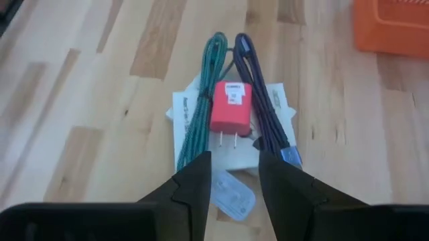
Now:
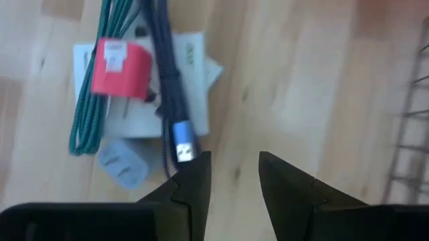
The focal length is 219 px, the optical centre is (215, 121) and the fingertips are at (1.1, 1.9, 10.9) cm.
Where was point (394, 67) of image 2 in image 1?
[422, 111]
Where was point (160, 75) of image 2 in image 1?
[257, 114]
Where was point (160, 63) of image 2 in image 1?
[260, 102]
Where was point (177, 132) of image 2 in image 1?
[284, 156]
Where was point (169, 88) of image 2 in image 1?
[270, 121]
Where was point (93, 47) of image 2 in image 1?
[199, 92]
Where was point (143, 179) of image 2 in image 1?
[251, 208]
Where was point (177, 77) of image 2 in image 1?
[274, 113]
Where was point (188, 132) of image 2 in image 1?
[292, 157]
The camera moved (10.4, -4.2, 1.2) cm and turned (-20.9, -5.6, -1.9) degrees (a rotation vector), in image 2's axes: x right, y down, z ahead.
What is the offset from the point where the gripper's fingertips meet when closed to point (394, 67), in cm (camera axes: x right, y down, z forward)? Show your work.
In image 1: (422, 111)
Lens distortion: small
Corrected for the turn = (422, 111) rotated by (20.9, 5.6, 1.9) degrees = (490, 29)
Disparity in x = 490 - 394 = 96 px
Pixels from centre = 490 - 215 = 275 px
Depth = (focal length · move right - pixels from centre · move ahead) / disparity = (219 · 10.4 - 275 · 1.2) / 96 = (2277.6 - 330) / 96 = 1947.6 / 96 = 20.3 cm
Right of the camera ≈ 16.8 cm
Down from the camera ≈ -5.1 cm
From the fingertips = (right, down, depth) - fingertips = (16.8, -5.1, 20.3) - (1.1, 1.9, 10.9) = (15.7, -7.0, 9.4) cm
If I closed now, would that point be between the fingertips? no
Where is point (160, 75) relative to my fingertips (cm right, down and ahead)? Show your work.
In image 1: (257, 114)
Lens distortion: small
Corrected for the turn = (257, 114) rotated by (20.9, 5.6, 1.9) degrees = (286, 30)
Disparity in x = 286 - 160 = 126 px
Pixels from centre = 286 - 215 = 71 px
Depth = (focal length · move right - pixels from centre · move ahead) / disparity = (219 · 10.4 - 71 · 1.2) / 126 = (2277.6 - 85.2) / 126 = 2192.4 / 126 = 17.4 cm
Right of the camera = (x - centre x) · depth / focal length = (160 - 215) · 17.4 / 219 = -4.4 cm
Down from the camera = (y - centre y) · depth / focal length = (75 - 121) · 17.4 / 219 = -3.7 cm
From the fingertips = (right, down, depth) - fingertips = (-4.4, -3.7, 17.4) - (1.1, 1.9, 10.9) = (-5.5, -5.6, 6.5) cm
If I closed now, would that point be between the fingertips? no
